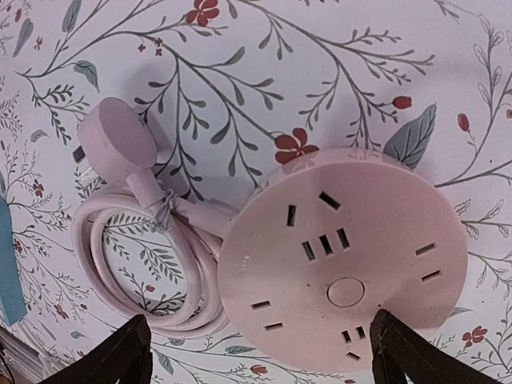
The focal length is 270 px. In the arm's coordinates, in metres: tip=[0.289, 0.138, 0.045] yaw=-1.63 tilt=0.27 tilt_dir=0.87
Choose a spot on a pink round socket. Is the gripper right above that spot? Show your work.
Pink round socket: pixel (346, 238)
Spot straight below the gripper: (265, 315)
Gap right in the image: about 0.028 m
Gap up in the image: about 0.037 m
Image right, in the arm's axes = (cos(yaw), sin(yaw)) = (cos(-1.63), sin(-1.63)) = (-0.059, -0.998)
Image up, in the arm's axes = (-sin(yaw), cos(yaw)) = (0.998, -0.059)
Move = gap right * image right + gap up * image up = 0.028 * (-0.059, -0.998) + 0.037 * (0.998, -0.059) = (0.035, -0.030) m
New position = tip + move = (0.289, 0.138) + (0.035, -0.030) = (0.324, 0.108) m
Length of the move = sqrt(0.035^2 + (-0.030)^2) = 0.046 m
Lined up (within 0.02 m)? 0.046 >= 0.02, so no
